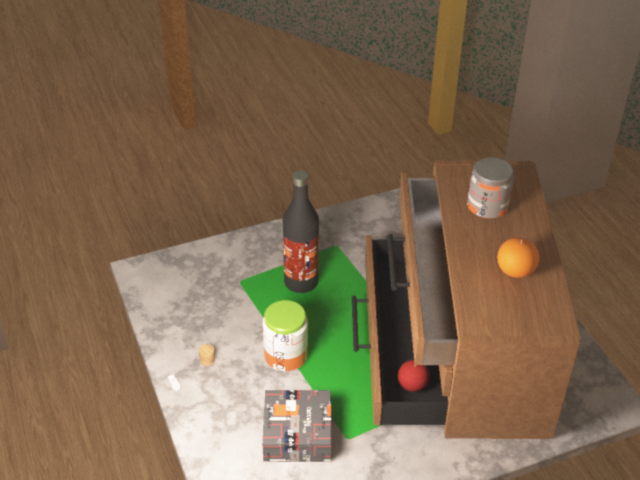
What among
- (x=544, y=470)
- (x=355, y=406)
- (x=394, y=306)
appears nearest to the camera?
(x=355, y=406)

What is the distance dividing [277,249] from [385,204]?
302mm

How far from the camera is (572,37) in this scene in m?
3.33

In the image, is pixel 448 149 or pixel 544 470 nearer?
pixel 544 470

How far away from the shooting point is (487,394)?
5.916ft

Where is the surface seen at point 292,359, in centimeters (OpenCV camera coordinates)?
(-5.5, 23.9, 198.3)

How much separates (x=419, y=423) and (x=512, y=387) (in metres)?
0.21

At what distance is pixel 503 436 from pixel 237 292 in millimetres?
655

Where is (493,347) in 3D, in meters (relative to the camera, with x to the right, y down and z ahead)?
(0.300, 0.186, 1.716)

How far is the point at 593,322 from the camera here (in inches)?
133.62

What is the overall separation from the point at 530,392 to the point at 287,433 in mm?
450

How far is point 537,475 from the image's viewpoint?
115.78 inches

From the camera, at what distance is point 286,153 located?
160.28 inches

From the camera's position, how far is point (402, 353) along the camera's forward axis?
2028 millimetres

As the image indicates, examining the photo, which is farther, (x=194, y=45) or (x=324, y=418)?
(x=194, y=45)

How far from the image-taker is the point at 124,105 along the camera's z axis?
431.1 cm

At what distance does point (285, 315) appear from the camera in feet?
6.41

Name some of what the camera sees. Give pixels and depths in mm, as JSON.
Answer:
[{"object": "jar", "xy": [285, 335], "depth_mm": 1937}, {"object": "cylinder", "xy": [206, 354], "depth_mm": 2002}]
